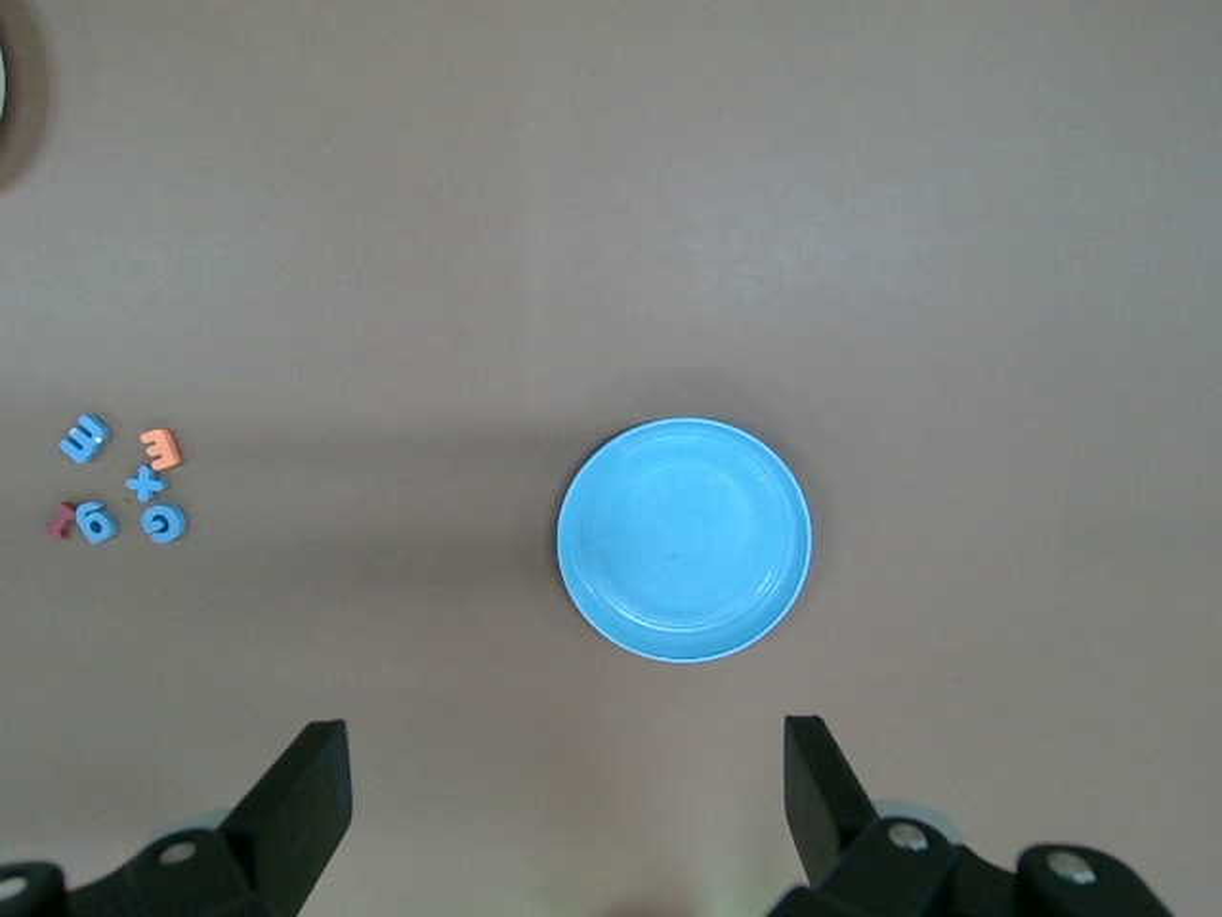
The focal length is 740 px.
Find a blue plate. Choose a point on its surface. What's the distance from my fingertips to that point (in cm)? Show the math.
Where the fingertips would meet: at (566, 730), depth ~ 16.4 cm
Blue plate: at (684, 539), depth ~ 59.5 cm
Ahead = object depth - fingertip depth = 59.5 - 16.4 = 43.1 cm
Right of the fingertips ~ 6.6 cm
Down from the fingertips ~ 0.3 cm
Total distance = sqrt(ahead**2 + right**2 + down**2) = sqrt(43.1**2 + 6.6**2 + 0.3**2) = 43.6 cm
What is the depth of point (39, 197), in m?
0.57
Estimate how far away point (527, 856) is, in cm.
65.7
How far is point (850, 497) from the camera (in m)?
0.59
